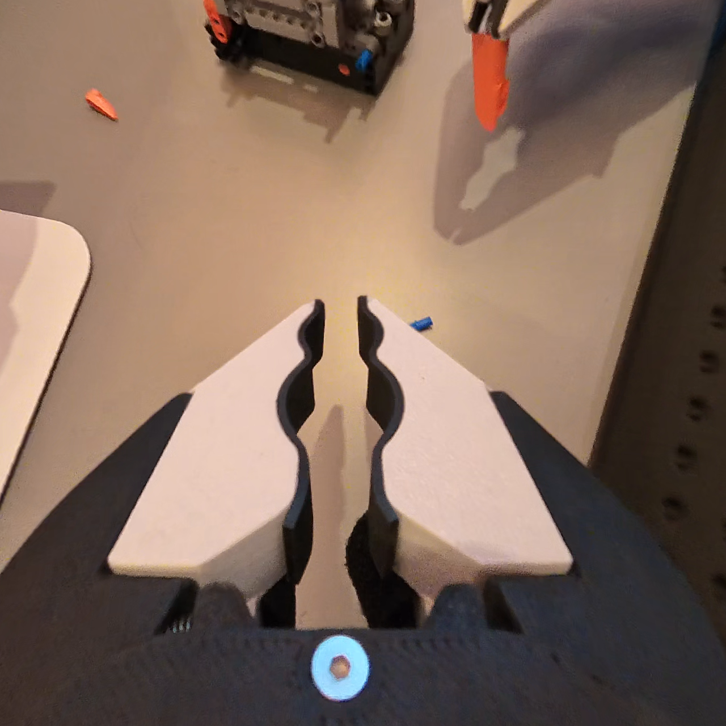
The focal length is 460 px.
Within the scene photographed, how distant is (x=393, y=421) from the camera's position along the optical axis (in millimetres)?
98

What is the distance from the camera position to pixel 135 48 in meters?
0.279

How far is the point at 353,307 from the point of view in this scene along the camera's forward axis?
23.8cm

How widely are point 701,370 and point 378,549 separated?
0.193 meters

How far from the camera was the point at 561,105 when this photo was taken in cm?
25.7

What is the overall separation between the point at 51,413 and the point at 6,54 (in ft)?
0.799

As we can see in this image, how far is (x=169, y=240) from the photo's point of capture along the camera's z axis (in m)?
0.251

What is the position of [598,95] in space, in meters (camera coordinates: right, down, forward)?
(0.131, -0.150, 0.257)

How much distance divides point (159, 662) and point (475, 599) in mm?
38

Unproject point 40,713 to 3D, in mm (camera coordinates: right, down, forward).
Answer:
(-33, 35, 45)

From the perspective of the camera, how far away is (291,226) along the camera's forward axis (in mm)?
249

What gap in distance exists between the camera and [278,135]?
261mm

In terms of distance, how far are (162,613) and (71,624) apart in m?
0.011

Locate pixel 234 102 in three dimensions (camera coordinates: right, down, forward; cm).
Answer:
(-7.8, -15.7, 26.7)

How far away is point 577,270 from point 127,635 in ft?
0.794

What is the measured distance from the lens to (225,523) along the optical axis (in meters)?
0.068

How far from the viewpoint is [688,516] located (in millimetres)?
192
